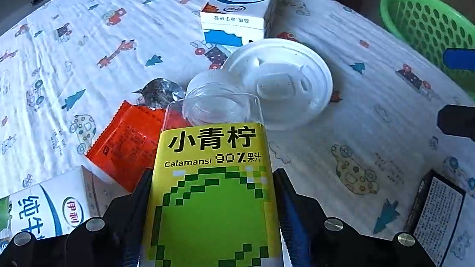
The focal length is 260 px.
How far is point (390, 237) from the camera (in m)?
0.139
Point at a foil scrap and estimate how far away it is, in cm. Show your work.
Pixel: (158, 90)
Edges: (139, 105), (177, 83)
Size in pixels = √((177 - 139)² + (105 - 83)²) = 44 px
True size ≈ 3.6 cm
Depth = focal length · true size / size in pixels = 260 · 3.6 / 44 = 21.3 cm
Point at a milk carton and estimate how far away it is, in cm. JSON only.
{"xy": [243, 4], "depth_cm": 24.7}
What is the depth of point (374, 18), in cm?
148.0
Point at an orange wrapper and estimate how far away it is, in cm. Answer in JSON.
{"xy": [125, 143], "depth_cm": 18.2}
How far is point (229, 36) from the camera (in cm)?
25.4
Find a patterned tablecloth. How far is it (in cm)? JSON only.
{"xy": [45, 71], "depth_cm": 28.4}
